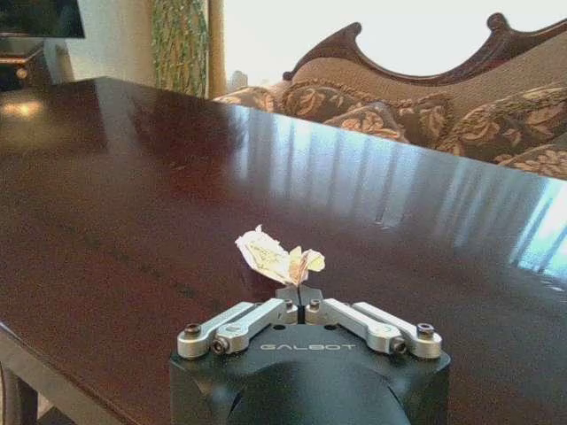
Operator: How much distance lies between the glossy dark counter at pixel 134,177 and the surface at 120,15, point to point?
Robot: 261 cm.
Operator: From the camera, how far is the glossy dark counter at pixel 134,177?
Robot: 32 cm.
Operator: By what amount is the surface at 21,112 deeper than the surface at 492,235?
Robot: 15 cm.
Operator: Tell me the distance between the camera and the surface at 184,78.
Robot: 191 cm.
